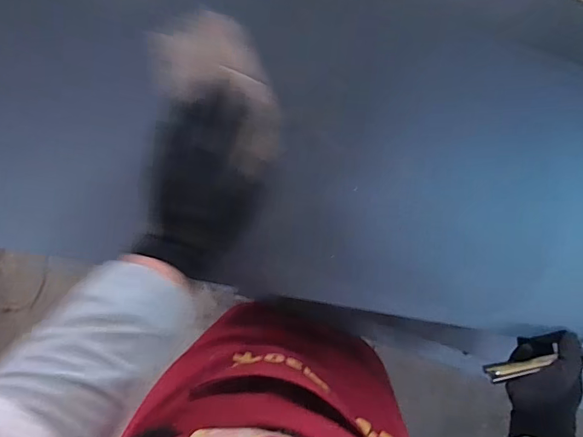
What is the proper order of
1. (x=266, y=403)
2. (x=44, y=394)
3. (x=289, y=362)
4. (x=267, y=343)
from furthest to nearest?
(x=267, y=343)
(x=289, y=362)
(x=266, y=403)
(x=44, y=394)

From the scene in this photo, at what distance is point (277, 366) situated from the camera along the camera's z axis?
518mm

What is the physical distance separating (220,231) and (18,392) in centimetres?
19.0

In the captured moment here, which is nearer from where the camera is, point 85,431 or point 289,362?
point 85,431

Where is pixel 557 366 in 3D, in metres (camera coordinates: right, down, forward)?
(0.305, 0.169, 0.433)

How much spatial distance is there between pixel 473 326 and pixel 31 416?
47.5cm

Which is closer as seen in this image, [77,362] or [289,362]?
[77,362]

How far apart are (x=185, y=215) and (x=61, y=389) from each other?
165mm

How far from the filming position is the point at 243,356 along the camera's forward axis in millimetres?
545

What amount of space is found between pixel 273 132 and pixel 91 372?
10.08 inches

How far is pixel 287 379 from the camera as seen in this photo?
48.9cm

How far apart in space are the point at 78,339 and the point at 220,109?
0.731 feet

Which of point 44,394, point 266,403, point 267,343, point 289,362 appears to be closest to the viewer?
point 44,394

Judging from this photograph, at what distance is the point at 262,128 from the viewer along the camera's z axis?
397 mm

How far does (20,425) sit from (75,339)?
5.9 cm

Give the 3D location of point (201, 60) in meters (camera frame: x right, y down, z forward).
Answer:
(-0.080, -0.144, 0.375)

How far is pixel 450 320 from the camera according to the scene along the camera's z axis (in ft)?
1.778

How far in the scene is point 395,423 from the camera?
56.1 cm

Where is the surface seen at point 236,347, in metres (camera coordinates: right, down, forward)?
(-0.073, 0.179, 0.570)

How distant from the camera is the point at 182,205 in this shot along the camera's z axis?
0.386 m

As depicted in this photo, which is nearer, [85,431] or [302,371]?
[85,431]

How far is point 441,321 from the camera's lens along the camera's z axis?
0.554 metres

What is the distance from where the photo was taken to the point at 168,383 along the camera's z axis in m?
0.506
